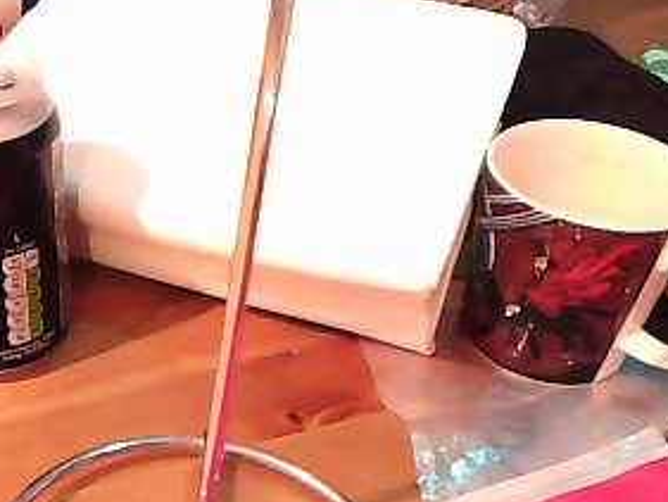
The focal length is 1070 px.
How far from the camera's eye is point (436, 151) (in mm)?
440

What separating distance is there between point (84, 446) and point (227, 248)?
95 millimetres

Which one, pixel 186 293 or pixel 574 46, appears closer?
pixel 186 293

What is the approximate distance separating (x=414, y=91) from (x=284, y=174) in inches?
2.70

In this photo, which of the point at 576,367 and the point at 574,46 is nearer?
the point at 576,367

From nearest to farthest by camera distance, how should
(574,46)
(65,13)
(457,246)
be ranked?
1. (457,246)
2. (65,13)
3. (574,46)

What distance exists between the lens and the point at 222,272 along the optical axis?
1.433 feet

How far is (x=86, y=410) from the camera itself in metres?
0.406

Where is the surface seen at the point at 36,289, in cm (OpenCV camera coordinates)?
(-11.2, 1.4, 39.9)

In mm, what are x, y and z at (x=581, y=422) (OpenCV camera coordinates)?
(97, 68, 434)

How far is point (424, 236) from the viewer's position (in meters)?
0.413

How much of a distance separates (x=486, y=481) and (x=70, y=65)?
25.2 centimetres

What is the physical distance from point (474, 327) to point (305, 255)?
92 mm

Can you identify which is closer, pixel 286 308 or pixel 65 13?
pixel 286 308

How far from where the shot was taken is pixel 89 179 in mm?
433

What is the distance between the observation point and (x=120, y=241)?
44.1 centimetres

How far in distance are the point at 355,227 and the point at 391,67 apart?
87 millimetres

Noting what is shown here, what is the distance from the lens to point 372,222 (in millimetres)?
418

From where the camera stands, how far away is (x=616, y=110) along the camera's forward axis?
1.741 feet

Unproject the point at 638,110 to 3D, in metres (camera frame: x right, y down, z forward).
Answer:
(0.139, -0.063, 0.530)

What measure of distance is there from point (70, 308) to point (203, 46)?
129 millimetres

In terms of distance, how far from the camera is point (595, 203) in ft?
1.582

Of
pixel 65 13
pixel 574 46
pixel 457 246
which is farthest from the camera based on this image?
pixel 574 46
